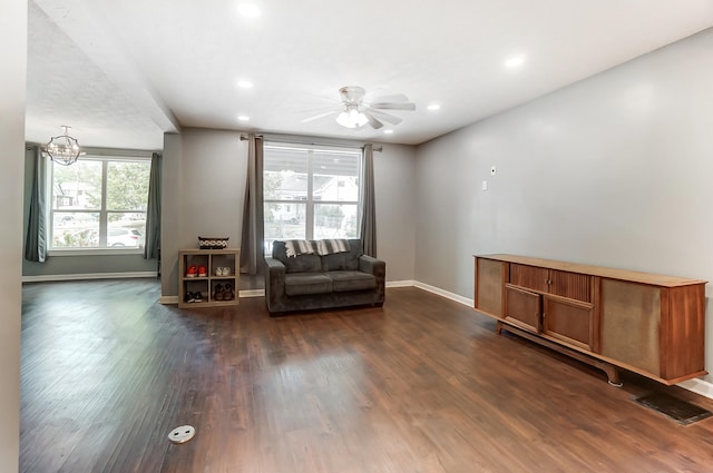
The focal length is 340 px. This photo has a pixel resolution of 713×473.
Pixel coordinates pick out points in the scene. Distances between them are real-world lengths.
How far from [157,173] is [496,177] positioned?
255 inches

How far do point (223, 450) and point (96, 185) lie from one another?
23.6 ft

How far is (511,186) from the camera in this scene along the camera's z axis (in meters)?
4.29

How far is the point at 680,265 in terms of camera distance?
265 centimetres

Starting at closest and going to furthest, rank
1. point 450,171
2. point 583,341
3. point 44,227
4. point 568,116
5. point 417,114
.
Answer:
point 583,341
point 568,116
point 417,114
point 450,171
point 44,227

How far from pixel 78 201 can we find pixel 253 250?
435 centimetres

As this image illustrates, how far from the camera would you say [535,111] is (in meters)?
3.92

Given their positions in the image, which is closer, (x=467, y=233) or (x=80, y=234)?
(x=467, y=233)

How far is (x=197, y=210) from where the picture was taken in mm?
5305

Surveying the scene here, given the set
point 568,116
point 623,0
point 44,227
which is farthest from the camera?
point 44,227

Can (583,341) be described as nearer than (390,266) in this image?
Yes

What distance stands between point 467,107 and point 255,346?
370 cm

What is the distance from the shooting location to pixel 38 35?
266 cm

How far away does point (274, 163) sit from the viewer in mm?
5688

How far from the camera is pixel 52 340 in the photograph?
11.5 ft

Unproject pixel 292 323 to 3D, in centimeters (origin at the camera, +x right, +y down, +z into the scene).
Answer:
(-79, 107, 420)

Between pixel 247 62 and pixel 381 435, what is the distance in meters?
3.16

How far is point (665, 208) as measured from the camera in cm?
275

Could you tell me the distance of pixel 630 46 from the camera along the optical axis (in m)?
2.73

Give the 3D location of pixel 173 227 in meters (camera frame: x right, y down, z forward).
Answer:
(-2.71, -0.13, 5.05)

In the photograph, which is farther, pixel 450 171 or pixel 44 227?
pixel 44 227

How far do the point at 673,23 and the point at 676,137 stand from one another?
32.2 inches

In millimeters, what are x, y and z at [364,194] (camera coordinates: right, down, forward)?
(145, -736, 5941)
